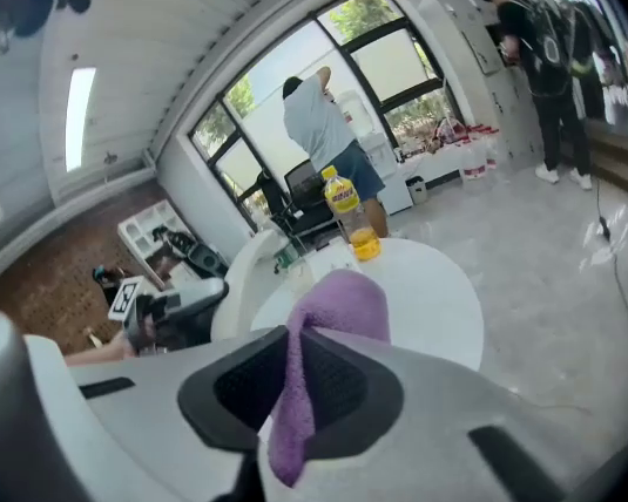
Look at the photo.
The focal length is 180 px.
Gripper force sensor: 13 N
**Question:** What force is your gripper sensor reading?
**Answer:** 13 N

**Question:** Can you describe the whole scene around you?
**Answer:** I'm in a bright indoor room with large windows, a shiny grey floor and a brick-patterned wall. My gripper has a purple cloth between its jaws, and beyond it is a round white table with a bottle of yellow drink on it. A person in a light shirt and blue shorts stands near the windows, and others in dark clothes are off to the right.

**Question:** Distance between pixel x=317, y=188 and pixel x=459, y=250 please
Answer in m. Roughly is fine. Just the number.
**Answer:** 1.5

**Question:** Tell me the distance from the viewpoint to pixel x=267, y=87. Answer in m. Roughly is fine. Just the number.
**Answer:** 1.8

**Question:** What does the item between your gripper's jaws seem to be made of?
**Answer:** It seems to be made of soft, fuzzy fabric.

**Question:** Give the 3D distance separating the yellow drink bottle at x=348, y=214 and pixel x=309, y=245. Answer in m. Roughly is fine. Just the number.
**Answer:** 2.0

**Question:** Estimate the camera's range to the yellow drink bottle at x=348, y=214. Answer in m. Roughly is fine. Just the number.
**Answer:** 0.4

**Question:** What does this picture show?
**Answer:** It shows a gripper holding a purple cloth near a round white table, in a bright room with several people in the background.

